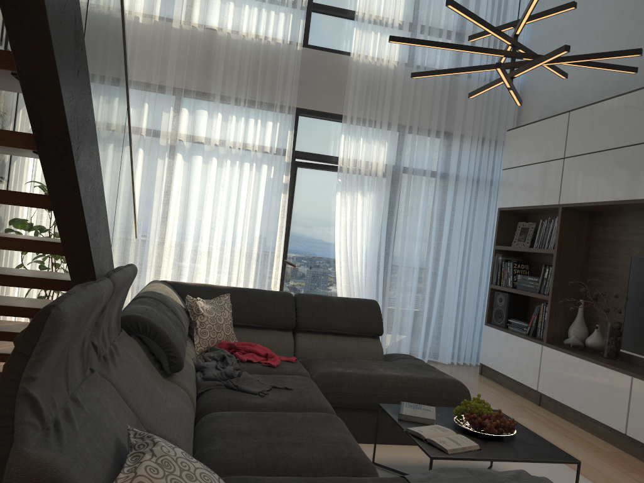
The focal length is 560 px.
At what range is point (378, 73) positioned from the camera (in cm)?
565

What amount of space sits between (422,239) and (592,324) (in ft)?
6.24

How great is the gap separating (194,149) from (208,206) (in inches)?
22.2

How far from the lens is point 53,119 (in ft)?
5.04

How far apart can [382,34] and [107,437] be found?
5.11 metres

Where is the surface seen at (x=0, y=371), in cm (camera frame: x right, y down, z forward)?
(-192, 78, 333)

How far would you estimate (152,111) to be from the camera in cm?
521

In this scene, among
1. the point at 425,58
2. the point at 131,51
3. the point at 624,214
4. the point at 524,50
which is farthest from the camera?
the point at 425,58

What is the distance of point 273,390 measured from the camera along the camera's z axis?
107 inches

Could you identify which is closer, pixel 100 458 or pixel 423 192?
pixel 100 458

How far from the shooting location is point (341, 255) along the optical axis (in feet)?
18.2

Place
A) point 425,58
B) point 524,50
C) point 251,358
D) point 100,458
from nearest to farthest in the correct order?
point 100,458 < point 524,50 < point 251,358 < point 425,58

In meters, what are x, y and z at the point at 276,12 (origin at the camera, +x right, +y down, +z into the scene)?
(-0.45, -2.24, 5.46)

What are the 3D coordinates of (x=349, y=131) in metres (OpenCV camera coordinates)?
(0.27, -1.10, 5.60)

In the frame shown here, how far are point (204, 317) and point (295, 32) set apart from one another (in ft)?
10.7

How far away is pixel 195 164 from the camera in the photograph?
5448 millimetres

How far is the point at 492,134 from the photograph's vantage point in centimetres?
599

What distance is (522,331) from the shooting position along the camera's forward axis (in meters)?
5.10

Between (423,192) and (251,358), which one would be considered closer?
(251,358)

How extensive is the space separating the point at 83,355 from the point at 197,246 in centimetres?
381

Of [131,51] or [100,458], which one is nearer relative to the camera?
[100,458]

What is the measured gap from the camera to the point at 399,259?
579cm

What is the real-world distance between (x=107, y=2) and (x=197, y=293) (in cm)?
214
